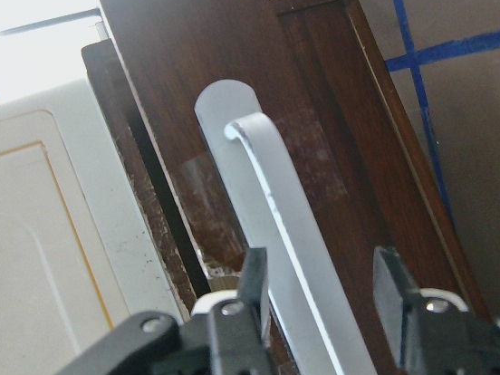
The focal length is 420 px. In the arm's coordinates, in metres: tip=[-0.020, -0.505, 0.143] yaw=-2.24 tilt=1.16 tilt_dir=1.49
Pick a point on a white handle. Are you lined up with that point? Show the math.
White handle: pixel (258, 173)
Spot straight below the gripper: (321, 263)
Error right in the picture ≈ -0.028 m
Error up in the picture ≈ 0.029 m
Picture right, in the arm's axes = (cos(yaw), sin(yaw)) = (cos(-2.24), sin(-2.24)) = (-0.620, -0.784)
Picture up, in the arm's axes = (-sin(yaw), cos(yaw)) = (0.784, -0.620)
Move = error right × picture right + error up × picture up = -0.028 × (-0.620, -0.784) + 0.029 × (0.784, -0.620) = (0.040, 0.004) m
Target = tip + move = (-0.020, -0.505) + (0.040, 0.004) = (0.020, -0.501) m
Length of the move = √(0.040² + 0.004²) = 0.040 m
Lined up (within 0.02 m)? 0.040 ≥ 0.02, so no
